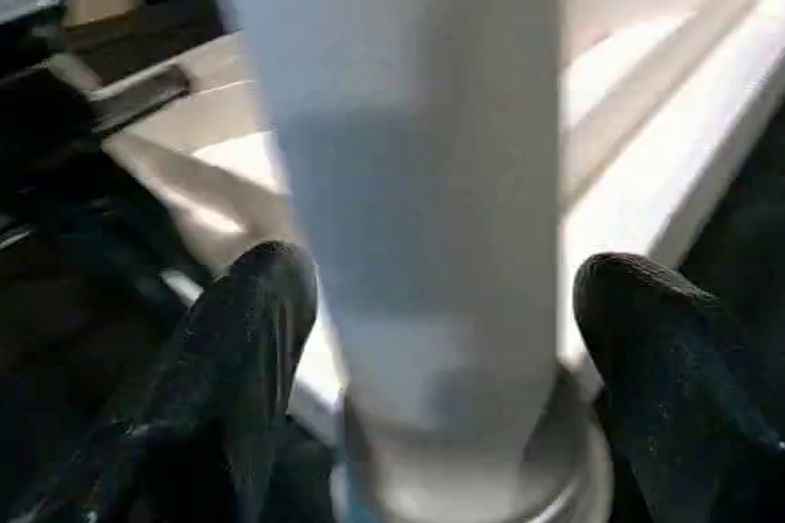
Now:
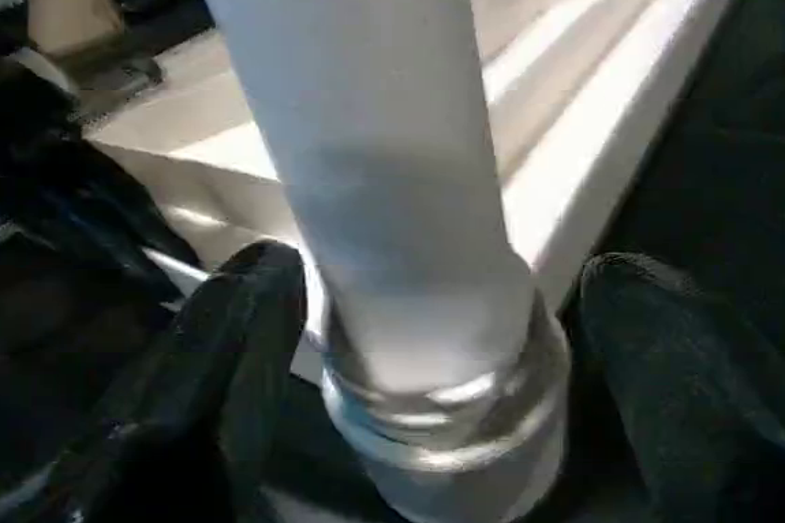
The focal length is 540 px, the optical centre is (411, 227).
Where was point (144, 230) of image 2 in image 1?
[161, 244]
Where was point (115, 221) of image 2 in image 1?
[131, 233]
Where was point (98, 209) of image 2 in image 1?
[115, 219]
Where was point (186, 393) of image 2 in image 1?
on the gripper
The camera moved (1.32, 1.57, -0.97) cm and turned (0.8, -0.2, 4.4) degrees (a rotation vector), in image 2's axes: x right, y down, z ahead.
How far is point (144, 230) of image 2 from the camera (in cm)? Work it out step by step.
Same point in image 1: (161, 244)
Lens distortion: small
Corrected for the turn = (161, 244) rotated by (-0.8, 0.2, -4.4) degrees = (165, 271)
Parallax in y = 271 - 230 = 41 px
Pixels from centre = 271 - 227 = 44 px
Depth = (focal length * move down - pixels from centre * move ahead) / parallax = (540 * 1.57 - 44 * (-0.97)) / 41 = (847.8 - (-42.68)) / 41 = 890.48 / 41 = 21.7 cm
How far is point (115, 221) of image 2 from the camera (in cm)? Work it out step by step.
Same point in image 1: (131, 233)
Lens distortion: small
Corrected for the turn = (131, 233) rotated by (-0.8, 0.2, -4.4) degrees = (135, 262)
Parallax in y = 262 - 221 = 41 px
Pixels from centre = 262 - 227 = 35 px
Depth = (focal length * move down - pixels from centre * move ahead) / parallax = (540 * 1.57 - 35 * (-0.97)) / 41 = (847.8 - (-33.95)) / 41 = 881.75 / 41 = 21.5 cm
